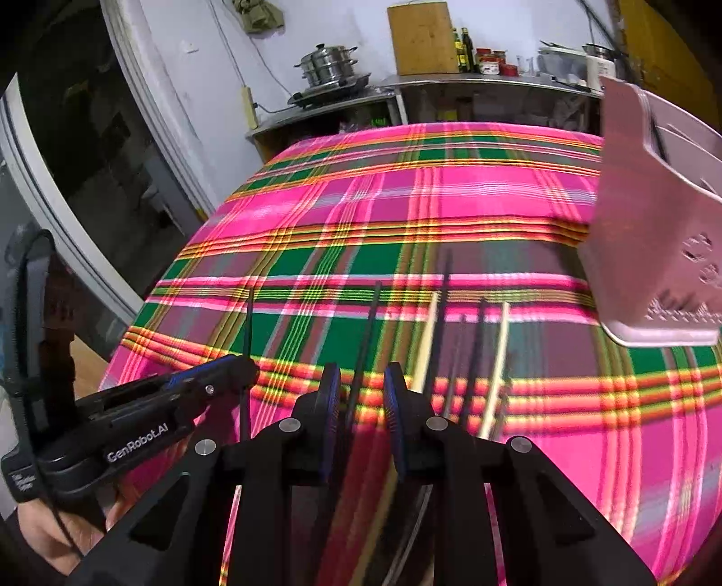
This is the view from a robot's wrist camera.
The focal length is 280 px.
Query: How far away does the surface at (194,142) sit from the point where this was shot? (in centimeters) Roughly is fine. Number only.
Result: 88
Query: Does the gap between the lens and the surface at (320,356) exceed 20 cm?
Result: No.
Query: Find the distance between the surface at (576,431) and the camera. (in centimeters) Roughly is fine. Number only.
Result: 10
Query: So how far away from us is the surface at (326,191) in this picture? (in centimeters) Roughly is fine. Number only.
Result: 32
